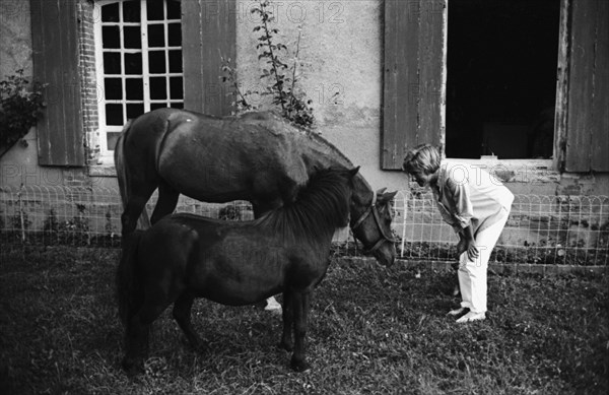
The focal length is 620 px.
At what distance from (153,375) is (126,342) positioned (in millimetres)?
296

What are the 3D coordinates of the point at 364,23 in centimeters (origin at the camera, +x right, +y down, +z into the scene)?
(72, -207, 738)

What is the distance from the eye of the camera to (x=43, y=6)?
25.9 ft

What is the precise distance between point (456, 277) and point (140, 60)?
538 centimetres

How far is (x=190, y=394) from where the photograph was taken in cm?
401

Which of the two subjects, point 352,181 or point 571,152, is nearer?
point 352,181

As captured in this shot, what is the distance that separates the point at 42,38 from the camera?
7922 millimetres

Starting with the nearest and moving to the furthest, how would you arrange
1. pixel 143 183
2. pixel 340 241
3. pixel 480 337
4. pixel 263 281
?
pixel 263 281 → pixel 480 337 → pixel 143 183 → pixel 340 241

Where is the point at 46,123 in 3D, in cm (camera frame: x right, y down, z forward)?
(-338, -97, 807)

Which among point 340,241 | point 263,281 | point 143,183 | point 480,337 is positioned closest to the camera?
point 263,281

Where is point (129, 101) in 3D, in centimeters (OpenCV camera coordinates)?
(-235, -129, 828)

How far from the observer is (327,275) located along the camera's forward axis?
21.9 ft

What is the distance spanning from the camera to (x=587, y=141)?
7.00 m

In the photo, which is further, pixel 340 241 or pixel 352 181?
pixel 340 241

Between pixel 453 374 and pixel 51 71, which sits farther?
pixel 51 71

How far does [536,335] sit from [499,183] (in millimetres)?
1358

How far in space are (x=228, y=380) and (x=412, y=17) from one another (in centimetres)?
483

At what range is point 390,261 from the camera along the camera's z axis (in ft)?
15.0

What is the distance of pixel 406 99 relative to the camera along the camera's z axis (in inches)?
287

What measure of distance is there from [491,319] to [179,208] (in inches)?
166

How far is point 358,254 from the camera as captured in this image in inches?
287

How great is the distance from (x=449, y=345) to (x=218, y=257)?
1993mm

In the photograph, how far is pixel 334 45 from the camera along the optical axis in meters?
7.48
